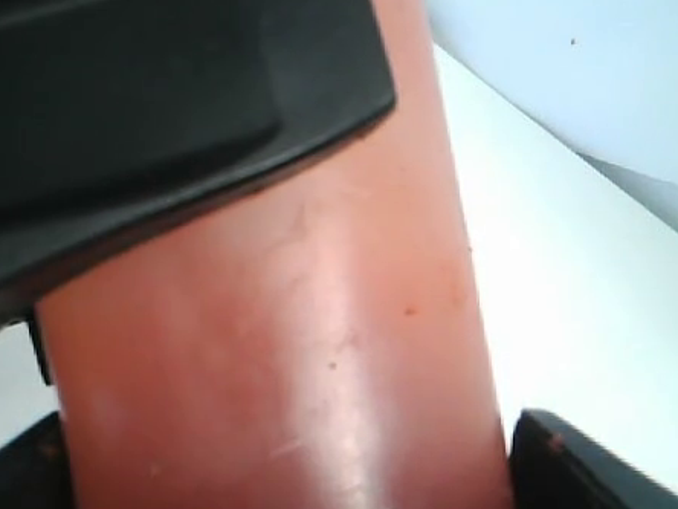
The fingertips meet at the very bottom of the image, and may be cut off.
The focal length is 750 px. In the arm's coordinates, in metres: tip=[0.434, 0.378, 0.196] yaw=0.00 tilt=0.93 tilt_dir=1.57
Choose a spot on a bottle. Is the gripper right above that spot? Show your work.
Bottle: at (290, 462)
Where the gripper would land: (298, 504)
Gap right in the image ≈ -0.002 m
Gap up in the image ≈ -0.006 m, after correcting for the viewing angle (in raw pixels, the point is above the landing spot)
Image right, in the arm's axes = (cos(yaw), sin(yaw)) = (cos(0.00), sin(0.00)) = (1.000, 0.000)
Image up, in the arm's axes = (-sin(yaw), cos(yaw)) = (0.000, 1.000)
Move = gap right · image right + gap up · image up = -0.002 · (1.000, 0.000) + (-0.006) · (0.000, 1.000) = (-0.002, -0.006) m
New position = tip + move = (0.434, 0.378) + (-0.002, -0.006) = (0.432, 0.372) m
Length of the move = √((-0.002)² + (-0.006)²) = 0.006 m
Lined up (within 0.02 m)? 0.006 < 0.02, so yes
